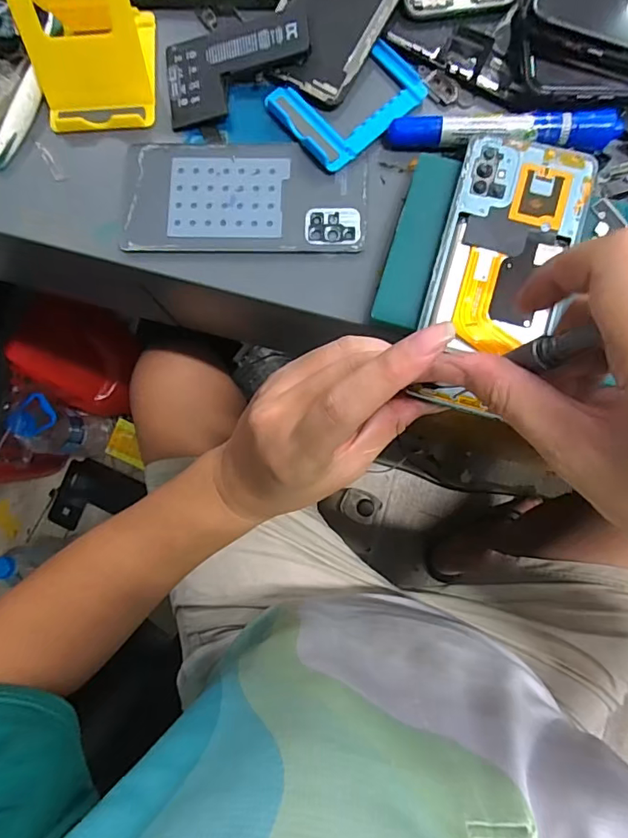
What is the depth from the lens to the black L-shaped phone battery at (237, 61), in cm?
30.9
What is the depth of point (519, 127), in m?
0.282
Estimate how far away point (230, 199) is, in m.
0.305
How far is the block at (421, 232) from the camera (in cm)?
29.0
